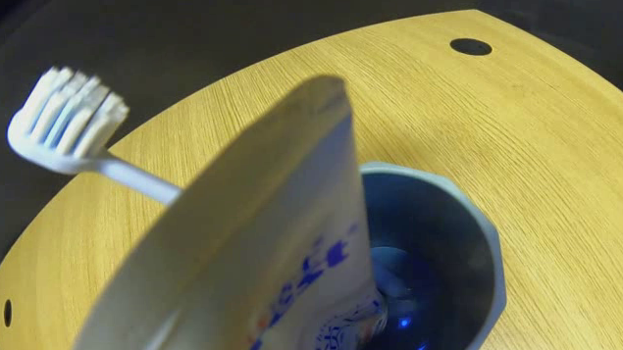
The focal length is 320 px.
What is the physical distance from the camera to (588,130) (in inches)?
8.71

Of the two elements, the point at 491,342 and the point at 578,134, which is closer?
the point at 491,342

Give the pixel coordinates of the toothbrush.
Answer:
(68, 123)

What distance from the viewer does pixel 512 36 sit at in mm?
338

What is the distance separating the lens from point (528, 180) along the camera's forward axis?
0.207 m

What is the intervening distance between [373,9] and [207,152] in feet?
0.896

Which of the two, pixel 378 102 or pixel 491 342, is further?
pixel 378 102

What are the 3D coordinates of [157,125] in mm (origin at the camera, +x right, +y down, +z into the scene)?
(-202, -83, 374)

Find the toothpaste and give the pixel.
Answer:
[235,279]

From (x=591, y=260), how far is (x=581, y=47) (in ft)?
1.455

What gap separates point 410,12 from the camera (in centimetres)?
37.0

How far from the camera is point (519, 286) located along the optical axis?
161mm

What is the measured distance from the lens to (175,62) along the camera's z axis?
0.308 metres

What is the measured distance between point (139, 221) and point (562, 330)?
0.388 m

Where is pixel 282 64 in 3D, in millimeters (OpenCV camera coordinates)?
(-42, -159, 373)

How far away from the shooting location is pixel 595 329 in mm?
122

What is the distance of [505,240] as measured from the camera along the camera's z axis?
0.603 feet

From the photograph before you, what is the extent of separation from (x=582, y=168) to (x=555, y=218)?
0.072 metres

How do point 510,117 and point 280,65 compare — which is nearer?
point 510,117
